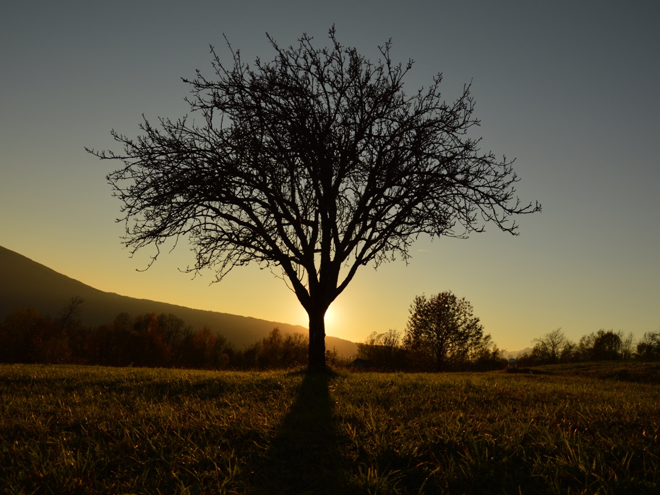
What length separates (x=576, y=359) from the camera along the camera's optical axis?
54468mm

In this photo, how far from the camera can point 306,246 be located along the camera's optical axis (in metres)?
12.4

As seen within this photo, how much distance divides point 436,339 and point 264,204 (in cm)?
3688

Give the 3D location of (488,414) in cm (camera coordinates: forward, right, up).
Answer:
(601, 222, -234)

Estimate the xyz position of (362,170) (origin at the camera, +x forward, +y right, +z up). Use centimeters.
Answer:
(1188, 91, 214)

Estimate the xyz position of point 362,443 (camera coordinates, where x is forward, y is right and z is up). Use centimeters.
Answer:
(475, 36, -217)

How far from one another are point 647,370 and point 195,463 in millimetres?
27692

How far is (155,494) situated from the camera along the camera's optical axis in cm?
372

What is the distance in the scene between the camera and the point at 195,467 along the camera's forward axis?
4.28 m

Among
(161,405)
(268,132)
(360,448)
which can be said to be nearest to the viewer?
(360,448)

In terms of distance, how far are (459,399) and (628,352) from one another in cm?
8487

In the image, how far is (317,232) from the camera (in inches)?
493

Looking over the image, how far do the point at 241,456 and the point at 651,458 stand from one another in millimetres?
4133

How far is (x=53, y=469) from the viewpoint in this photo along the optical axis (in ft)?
13.2

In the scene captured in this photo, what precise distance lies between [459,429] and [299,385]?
4.64 m

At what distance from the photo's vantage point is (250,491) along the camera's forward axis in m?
3.75

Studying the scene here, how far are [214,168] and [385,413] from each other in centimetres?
796

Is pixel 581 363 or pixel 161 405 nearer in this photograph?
pixel 161 405

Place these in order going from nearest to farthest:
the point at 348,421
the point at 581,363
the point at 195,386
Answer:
the point at 348,421 < the point at 195,386 < the point at 581,363

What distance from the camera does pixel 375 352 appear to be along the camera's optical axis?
199 feet

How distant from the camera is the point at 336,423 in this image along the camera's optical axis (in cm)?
550

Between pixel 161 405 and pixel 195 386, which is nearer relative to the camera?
pixel 161 405

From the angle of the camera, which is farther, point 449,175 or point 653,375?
point 653,375
